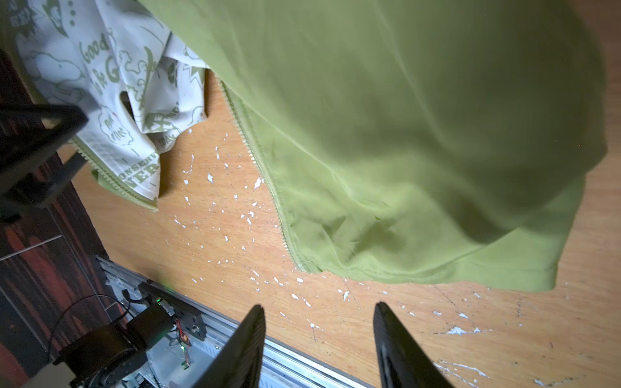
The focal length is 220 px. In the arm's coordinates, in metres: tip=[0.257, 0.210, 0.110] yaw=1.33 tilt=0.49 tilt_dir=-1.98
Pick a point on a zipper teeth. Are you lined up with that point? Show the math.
Zipper teeth: at (281, 217)
Spot straight below the gripper: (367, 220)
Gap right in the picture ~ -0.092 m
Gap up in the picture ~ -0.027 m
Picture right, in the arm's axes = (cos(yaw), sin(yaw)) = (cos(1.33), sin(1.33)) = (0.238, 0.971)
Picture up, in the arm's axes = (-sin(yaw), cos(yaw)) = (-0.971, 0.238)
Move = gap right * picture right + gap up * picture up = -0.092 * (0.238, 0.971) + (-0.027) * (-0.971, 0.238) = (0.004, -0.096) m
Target = tip + move = (0.257, 0.210) + (0.004, -0.096) = (0.261, 0.114) m
Distance to move = sqrt(0.004**2 + (-0.096)**2) = 0.096 m
Lined up (within 0.02 m)? 0.096 >= 0.02, so no
